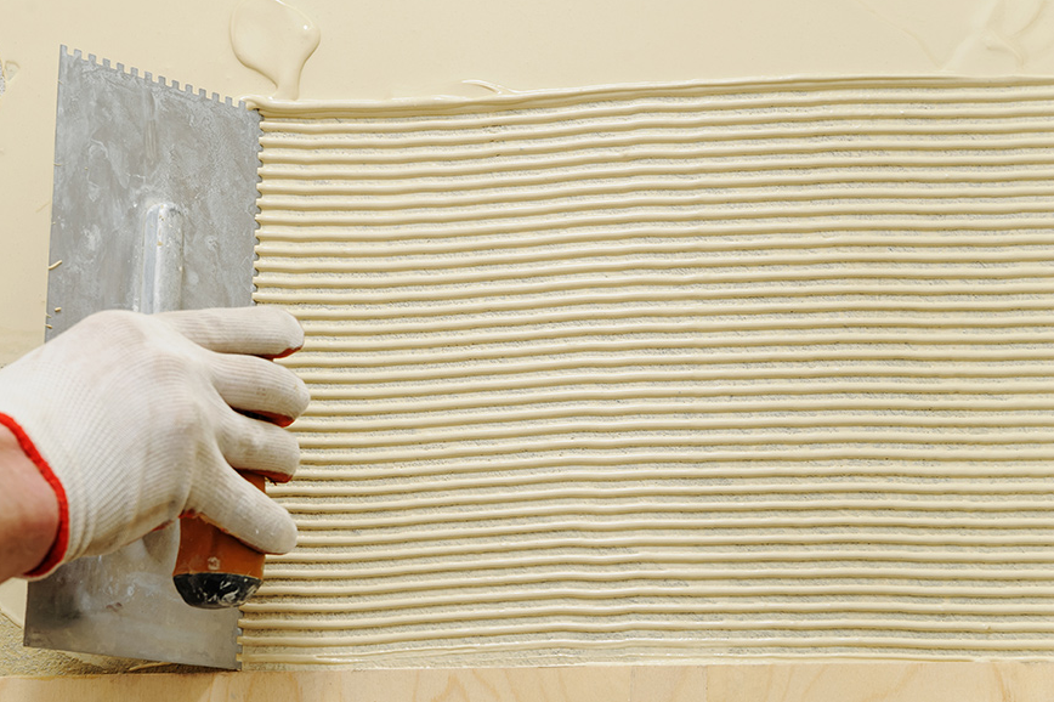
[request] longest dimension the notched trowel
[reply] close to 29.1cm
[request] Check whether the orange handle grip measures more than 7.4cm from side to side.
[reply] no
[request] To pick up the notched trowel, how wide is it across?
[reply] About 10.1cm, judging by the image.
[request] Q: distance between the notched trowel @ x=151, y=256 and the orange handle grip @ x=216, y=562?
[reply] roughly 15.9cm
